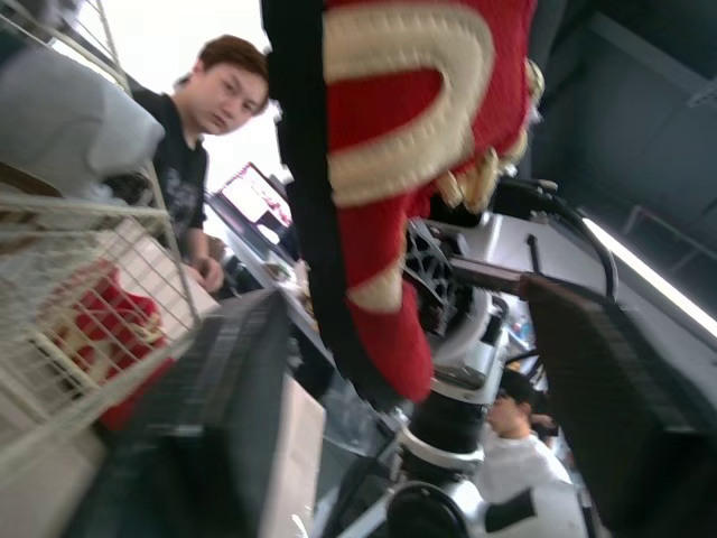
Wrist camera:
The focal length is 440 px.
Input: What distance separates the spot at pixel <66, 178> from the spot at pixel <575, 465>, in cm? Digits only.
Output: 19.9
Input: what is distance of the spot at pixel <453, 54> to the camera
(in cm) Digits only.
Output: 8.4
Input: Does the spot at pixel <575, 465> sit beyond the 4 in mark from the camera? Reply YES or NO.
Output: NO
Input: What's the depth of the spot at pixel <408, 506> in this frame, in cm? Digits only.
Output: 31.4
